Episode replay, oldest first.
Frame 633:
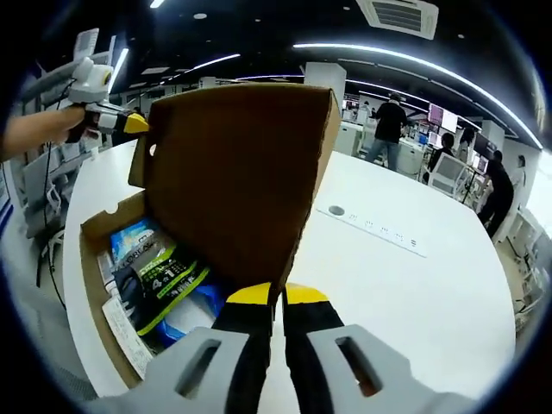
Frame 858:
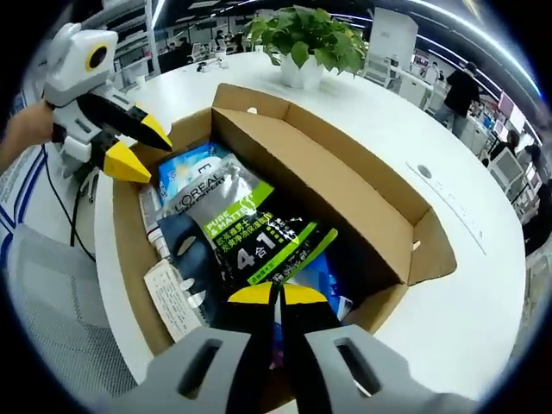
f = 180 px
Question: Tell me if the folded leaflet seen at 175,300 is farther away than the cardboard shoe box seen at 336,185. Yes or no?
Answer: No.

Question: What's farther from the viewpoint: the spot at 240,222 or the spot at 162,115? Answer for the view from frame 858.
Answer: The spot at 162,115 is the more distant one.

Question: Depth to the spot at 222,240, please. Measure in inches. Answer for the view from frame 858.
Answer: About 5.6 in from the camera.

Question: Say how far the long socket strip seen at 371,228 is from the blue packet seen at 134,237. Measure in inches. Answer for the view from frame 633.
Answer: I get 19.1 in.

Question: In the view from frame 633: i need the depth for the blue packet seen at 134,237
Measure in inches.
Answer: 9.6 in from the camera.

